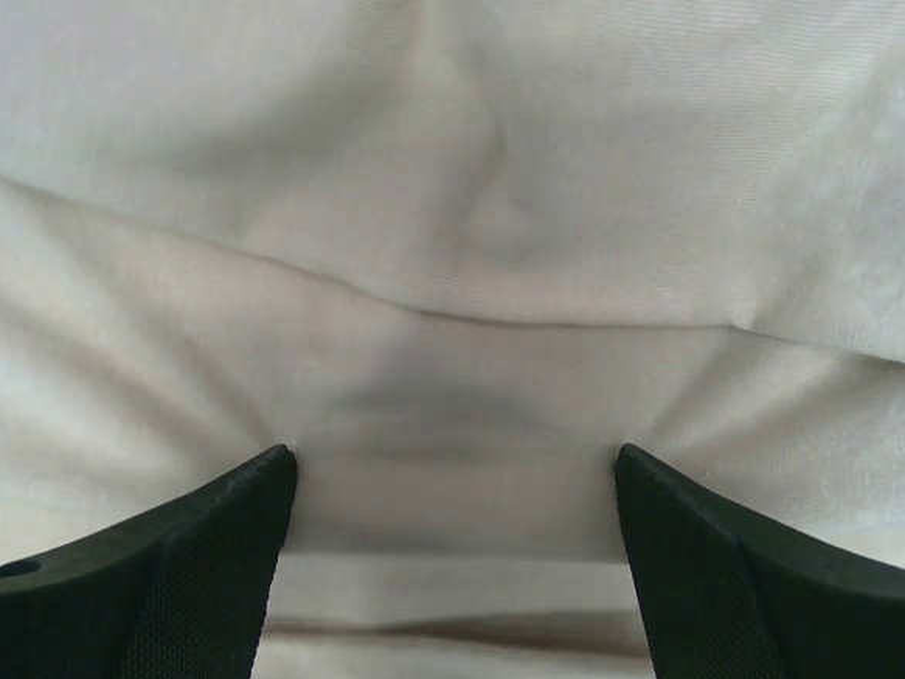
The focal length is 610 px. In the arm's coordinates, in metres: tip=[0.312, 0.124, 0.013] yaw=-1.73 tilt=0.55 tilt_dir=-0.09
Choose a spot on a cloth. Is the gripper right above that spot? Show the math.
Cloth: pixel (449, 247)
Spot straight below the gripper: (452, 458)
Error right in the picture ≈ 0.000 m
Error up in the picture ≈ 0.051 m
Picture right, in the arm's axes = (cos(yaw), sin(yaw)) = (cos(-1.73), sin(-1.73)) = (-0.159, -0.987)
Picture up, in the arm's axes = (-sin(yaw), cos(yaw)) = (0.987, -0.159)
Move = error right × picture right + error up × picture up = 0.000 × (-0.159, -0.987) + 0.051 × (0.987, -0.159) = (0.050, -0.008) m
New position = tip + move = (0.312, 0.124) + (0.050, -0.008) = (0.362, 0.116) m
Distance to move = √(0.050² + (-0.008)²) = 0.051 m
Lined up (within 0.02 m)? 0.051 ≥ 0.02, so no
